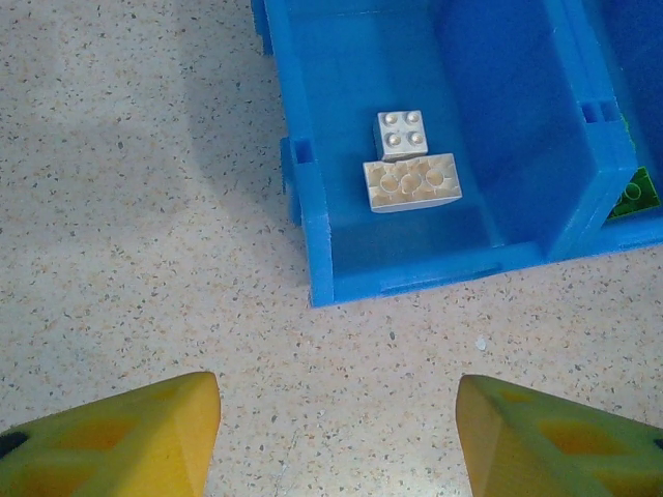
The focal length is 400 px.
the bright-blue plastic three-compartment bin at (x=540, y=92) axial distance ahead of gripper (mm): 167
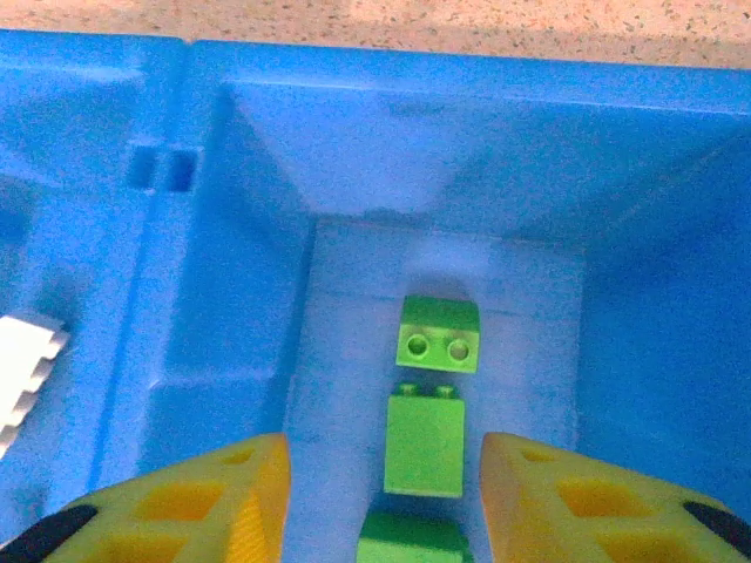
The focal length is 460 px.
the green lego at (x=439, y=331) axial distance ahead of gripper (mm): 88
